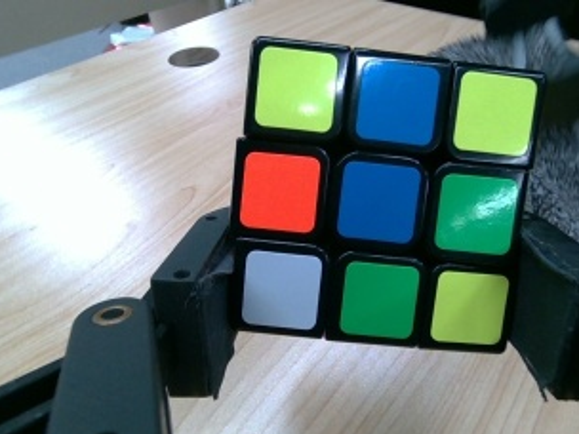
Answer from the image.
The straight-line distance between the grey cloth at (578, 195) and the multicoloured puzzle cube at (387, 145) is 181 mm.
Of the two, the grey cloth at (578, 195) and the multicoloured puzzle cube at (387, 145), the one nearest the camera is the multicoloured puzzle cube.
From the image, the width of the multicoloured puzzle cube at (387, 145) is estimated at 60 mm.
